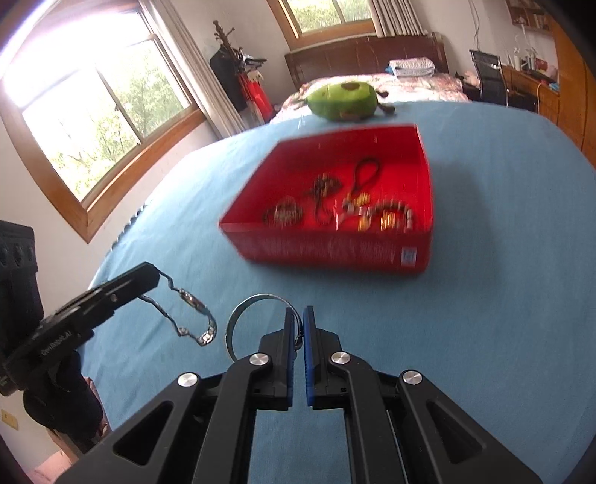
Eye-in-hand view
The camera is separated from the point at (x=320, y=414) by 16.2 centimeters.
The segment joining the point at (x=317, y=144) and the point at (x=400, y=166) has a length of 14.8 centimeters.
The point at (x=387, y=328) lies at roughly 19.3 centimeters from the camera.
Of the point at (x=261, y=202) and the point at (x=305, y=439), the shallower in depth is the point at (x=305, y=439).
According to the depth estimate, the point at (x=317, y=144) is 38.3 centimeters from the camera.
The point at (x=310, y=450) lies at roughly 14.0 centimeters from the camera.
